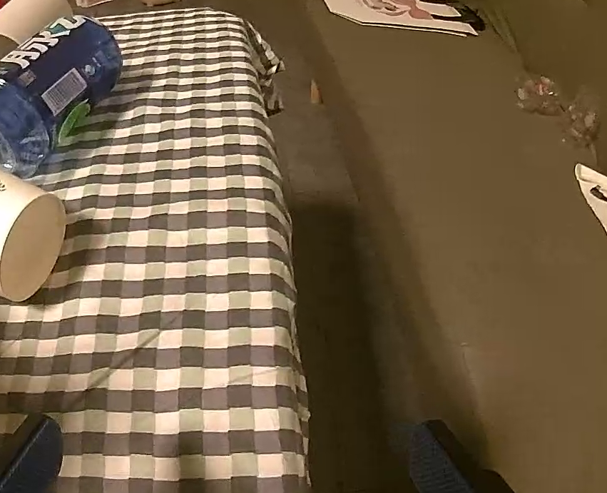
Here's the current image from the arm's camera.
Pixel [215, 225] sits 222mm from the camera.
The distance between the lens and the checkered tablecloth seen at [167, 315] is 188mm.
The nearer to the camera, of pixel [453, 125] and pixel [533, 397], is pixel [533, 397].
